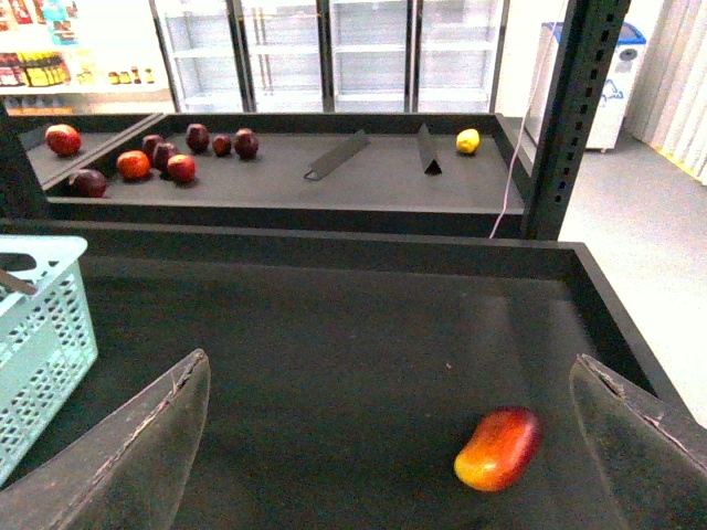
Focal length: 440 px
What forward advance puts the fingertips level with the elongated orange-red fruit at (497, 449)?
The elongated orange-red fruit at (497, 449): 9.0 inches.
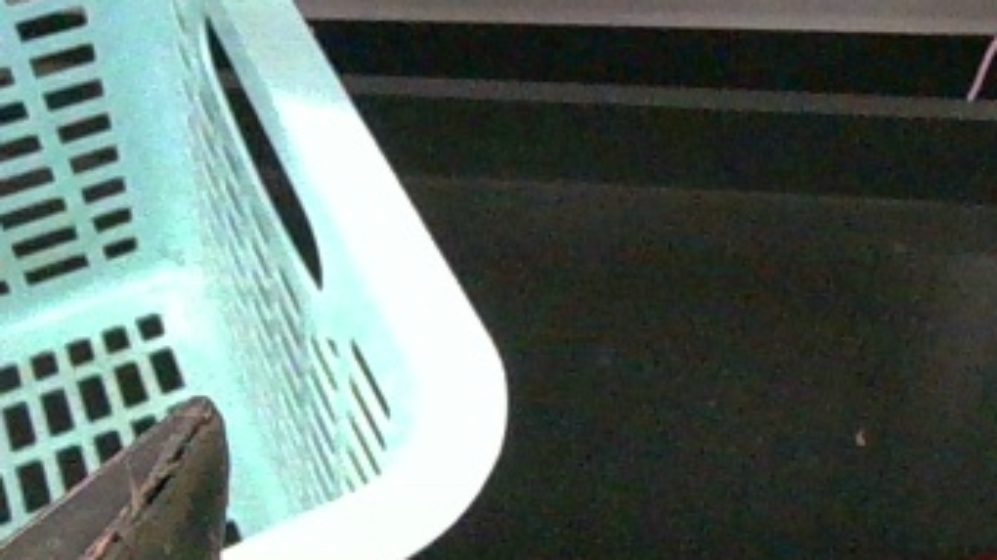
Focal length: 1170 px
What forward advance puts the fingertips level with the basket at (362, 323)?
The basket at (362, 323): 5.3 inches.
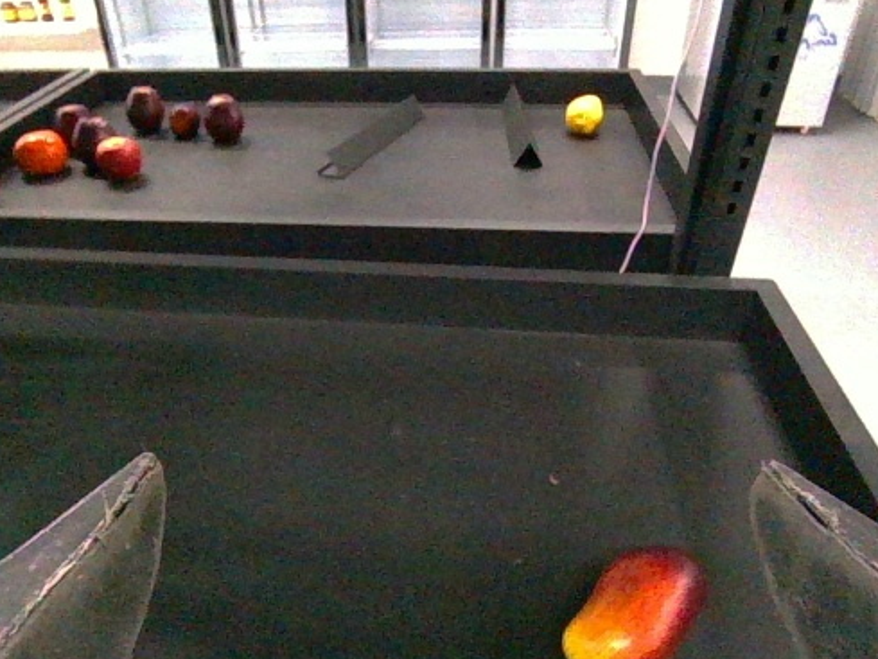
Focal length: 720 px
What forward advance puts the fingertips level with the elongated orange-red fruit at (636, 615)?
The elongated orange-red fruit at (636, 615): 9.0 inches.
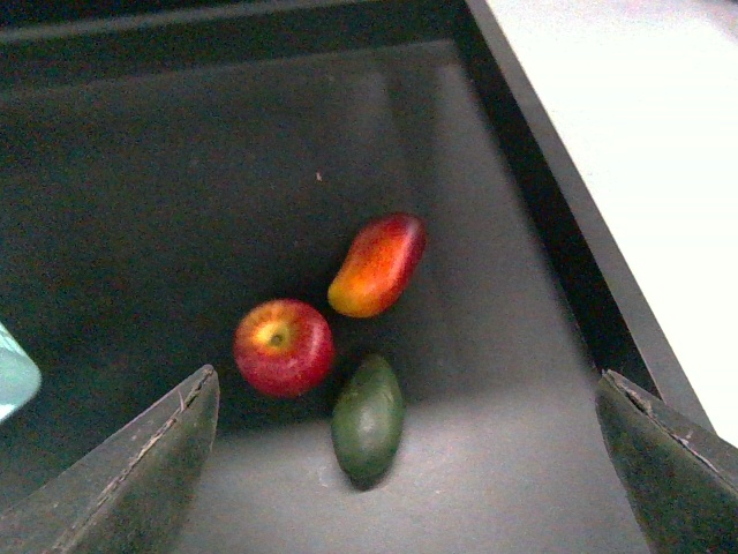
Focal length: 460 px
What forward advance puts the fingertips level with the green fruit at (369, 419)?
The green fruit at (369, 419): 6.7 inches.
